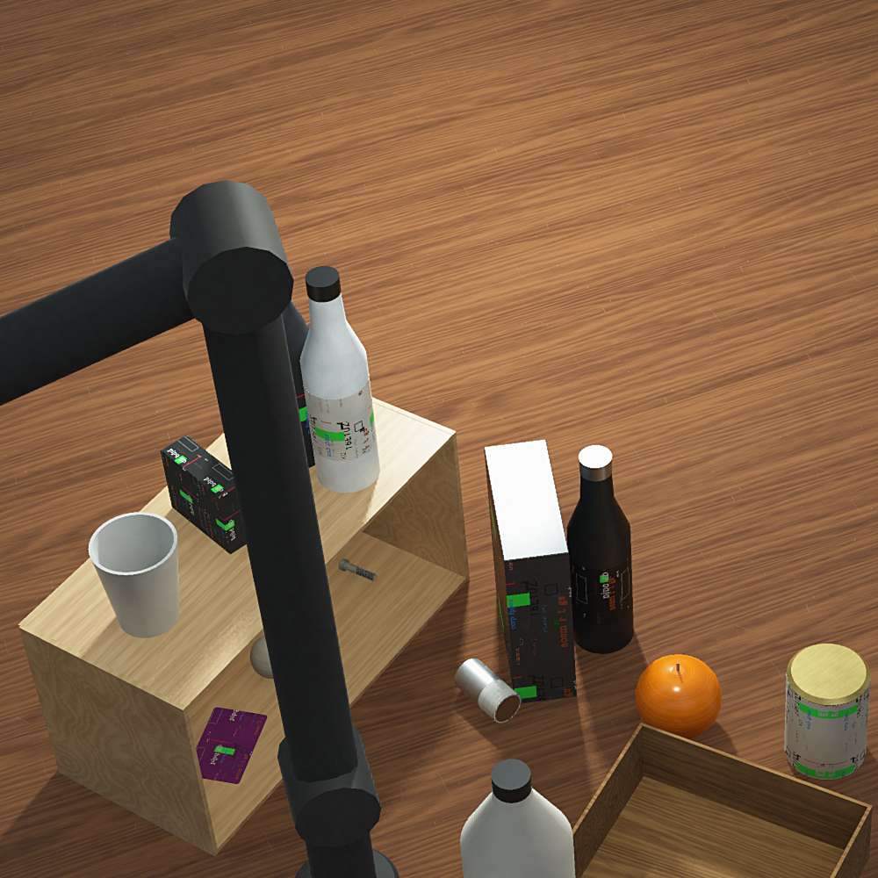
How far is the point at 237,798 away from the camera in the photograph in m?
2.232

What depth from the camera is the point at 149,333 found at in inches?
64.95

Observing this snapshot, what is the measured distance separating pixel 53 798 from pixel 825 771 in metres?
0.711

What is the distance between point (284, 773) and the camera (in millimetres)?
2016

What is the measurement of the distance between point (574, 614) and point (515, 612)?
12.5 cm

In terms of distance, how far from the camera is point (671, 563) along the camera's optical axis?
242.2 centimetres

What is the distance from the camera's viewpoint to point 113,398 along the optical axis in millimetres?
2677

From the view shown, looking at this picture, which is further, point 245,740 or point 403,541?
point 403,541

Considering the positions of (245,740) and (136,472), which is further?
(136,472)

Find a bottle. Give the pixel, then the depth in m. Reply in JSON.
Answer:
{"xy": [337, 391], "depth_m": 2.161}

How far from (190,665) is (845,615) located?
66.1 centimetres

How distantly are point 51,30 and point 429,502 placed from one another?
1182mm

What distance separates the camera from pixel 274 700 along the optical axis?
91.29 inches

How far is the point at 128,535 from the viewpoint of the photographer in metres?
2.122

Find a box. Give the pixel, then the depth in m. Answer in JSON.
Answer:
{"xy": [531, 571], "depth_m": 2.182}

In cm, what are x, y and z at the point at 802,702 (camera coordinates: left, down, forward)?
(-32.1, 23.3, 214.3)

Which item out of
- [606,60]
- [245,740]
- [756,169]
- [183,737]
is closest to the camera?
[183,737]

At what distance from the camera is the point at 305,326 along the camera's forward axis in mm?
2194

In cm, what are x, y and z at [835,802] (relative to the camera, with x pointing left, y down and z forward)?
(-34.4, 31.6, 210.3)
